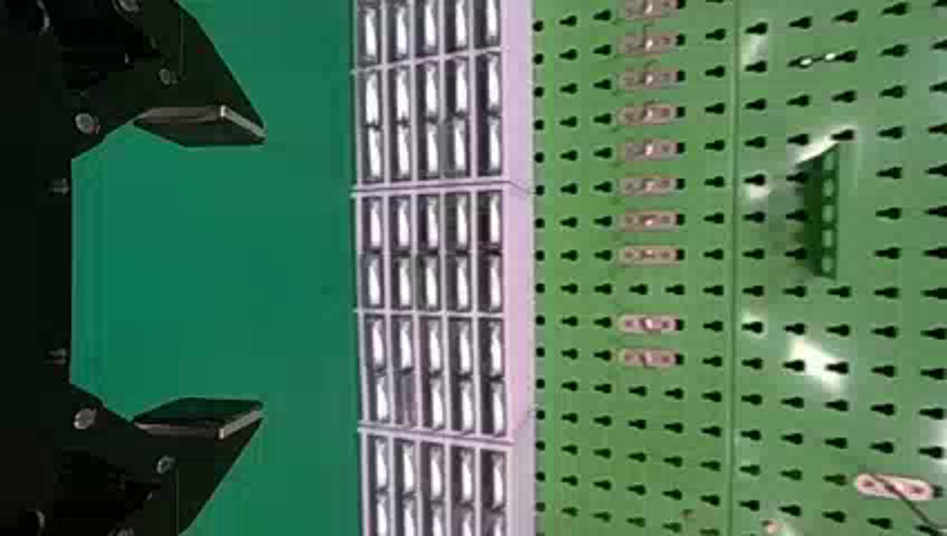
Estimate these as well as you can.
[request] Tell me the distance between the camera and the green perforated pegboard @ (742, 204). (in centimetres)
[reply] 65.0
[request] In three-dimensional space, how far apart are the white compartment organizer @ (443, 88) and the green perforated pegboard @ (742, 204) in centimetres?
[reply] 42.9
